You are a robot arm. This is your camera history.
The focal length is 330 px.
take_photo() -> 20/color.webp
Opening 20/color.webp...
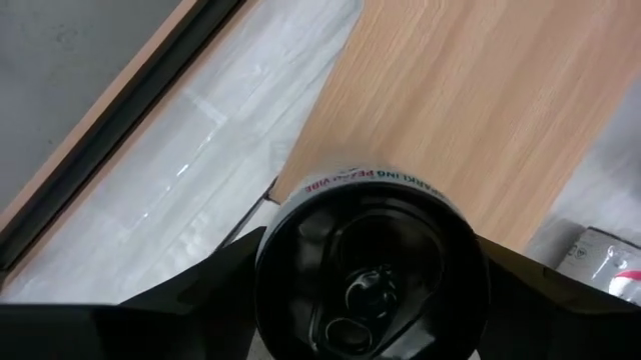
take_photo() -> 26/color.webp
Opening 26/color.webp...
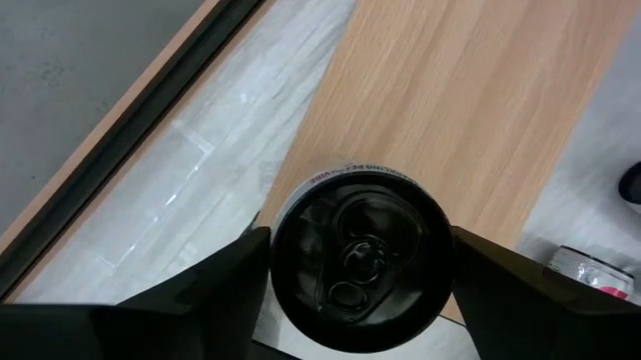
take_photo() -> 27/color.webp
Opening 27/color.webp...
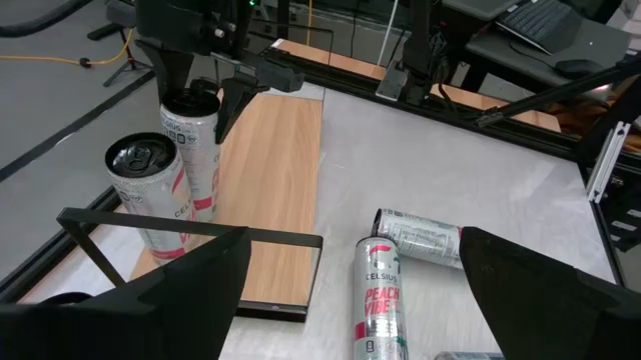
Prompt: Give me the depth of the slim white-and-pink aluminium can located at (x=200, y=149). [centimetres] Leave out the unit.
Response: 32.4

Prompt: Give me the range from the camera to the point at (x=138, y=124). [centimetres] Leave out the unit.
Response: 181.1

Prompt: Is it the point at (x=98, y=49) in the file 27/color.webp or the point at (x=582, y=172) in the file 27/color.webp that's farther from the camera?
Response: point at (x=98, y=49) in the file 27/color.webp

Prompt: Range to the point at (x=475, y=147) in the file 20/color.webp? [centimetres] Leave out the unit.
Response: 23.7

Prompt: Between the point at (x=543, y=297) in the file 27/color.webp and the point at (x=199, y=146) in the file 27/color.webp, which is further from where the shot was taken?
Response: point at (x=199, y=146) in the file 27/color.webp

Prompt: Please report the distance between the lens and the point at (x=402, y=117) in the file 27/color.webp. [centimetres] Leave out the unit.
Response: 70.8

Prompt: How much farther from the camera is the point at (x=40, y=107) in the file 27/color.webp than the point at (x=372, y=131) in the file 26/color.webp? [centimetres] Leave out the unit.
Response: 156.4

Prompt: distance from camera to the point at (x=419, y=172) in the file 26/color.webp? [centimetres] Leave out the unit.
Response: 24.9

